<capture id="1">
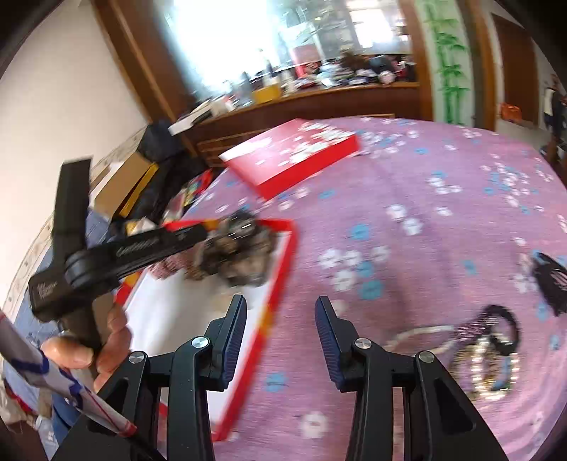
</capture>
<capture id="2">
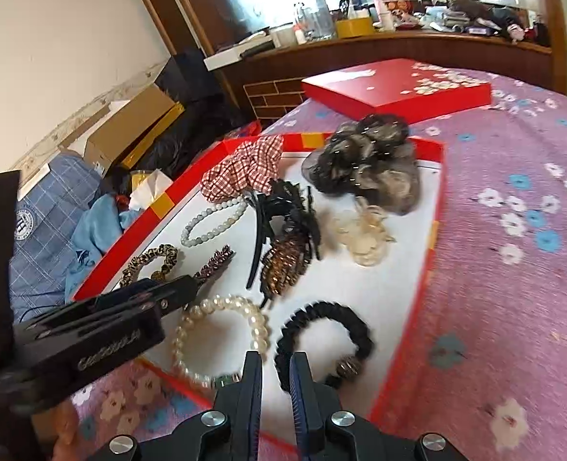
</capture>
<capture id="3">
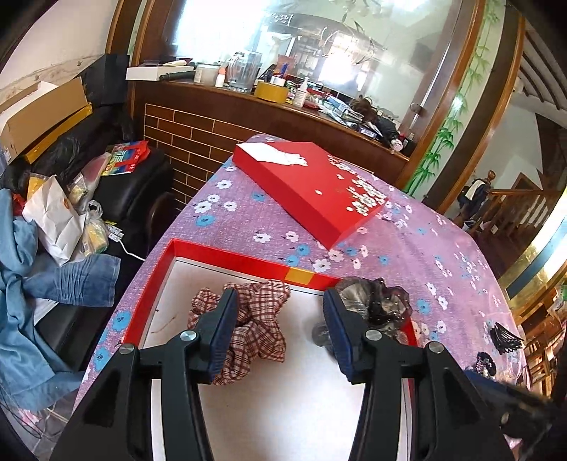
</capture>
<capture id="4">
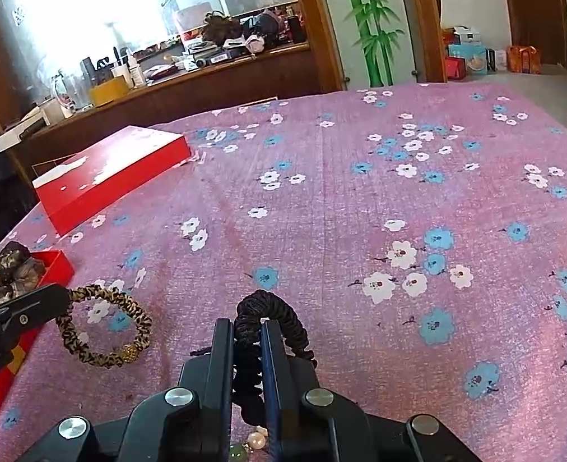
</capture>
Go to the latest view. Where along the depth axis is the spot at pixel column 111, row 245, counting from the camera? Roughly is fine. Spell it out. Three hundred forty-six millimetres
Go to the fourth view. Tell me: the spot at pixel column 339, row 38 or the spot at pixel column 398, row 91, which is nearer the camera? The spot at pixel column 398, row 91
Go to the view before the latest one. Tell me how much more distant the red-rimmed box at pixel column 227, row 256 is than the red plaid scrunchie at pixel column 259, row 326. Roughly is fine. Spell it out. Forty-five millimetres
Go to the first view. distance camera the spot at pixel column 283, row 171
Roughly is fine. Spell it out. Three hundred fifty-one millimetres
